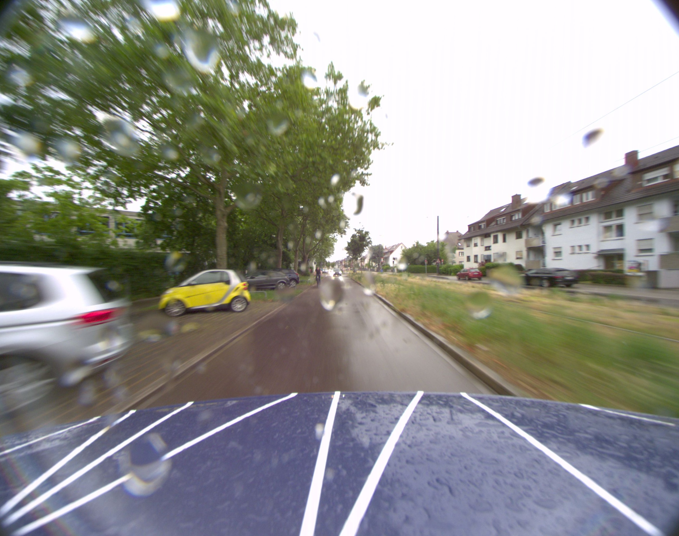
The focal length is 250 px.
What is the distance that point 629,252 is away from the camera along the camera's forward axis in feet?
69.4

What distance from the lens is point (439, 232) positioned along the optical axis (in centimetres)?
4671

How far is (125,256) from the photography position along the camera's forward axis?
11117 millimetres

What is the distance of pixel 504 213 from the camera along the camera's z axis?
40.8 meters

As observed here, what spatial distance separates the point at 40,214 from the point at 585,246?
47.5 metres

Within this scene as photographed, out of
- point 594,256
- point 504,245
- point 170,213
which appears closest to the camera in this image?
point 170,213

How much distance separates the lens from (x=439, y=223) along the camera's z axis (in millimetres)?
46793

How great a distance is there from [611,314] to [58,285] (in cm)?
1426

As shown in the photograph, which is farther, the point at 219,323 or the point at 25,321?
the point at 219,323

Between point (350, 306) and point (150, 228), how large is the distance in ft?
46.6

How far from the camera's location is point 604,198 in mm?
23714

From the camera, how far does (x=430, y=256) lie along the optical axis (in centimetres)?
6235

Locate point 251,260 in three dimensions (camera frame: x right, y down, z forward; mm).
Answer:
(-9600, -773, 26573)

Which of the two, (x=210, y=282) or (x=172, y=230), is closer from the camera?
(x=210, y=282)

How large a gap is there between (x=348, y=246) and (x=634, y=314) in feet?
102

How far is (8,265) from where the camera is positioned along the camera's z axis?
22.1ft

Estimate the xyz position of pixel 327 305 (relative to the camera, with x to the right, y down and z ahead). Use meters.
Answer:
(-0.56, 1.66, 10.68)

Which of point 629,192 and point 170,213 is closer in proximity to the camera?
point 170,213

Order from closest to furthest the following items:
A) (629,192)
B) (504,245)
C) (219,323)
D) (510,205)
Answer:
(219,323), (629,192), (504,245), (510,205)

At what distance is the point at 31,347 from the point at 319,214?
1335 cm

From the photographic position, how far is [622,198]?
853 inches

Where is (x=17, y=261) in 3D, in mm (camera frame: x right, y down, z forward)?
(-9271, -168, 6978)

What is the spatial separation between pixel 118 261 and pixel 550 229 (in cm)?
3886
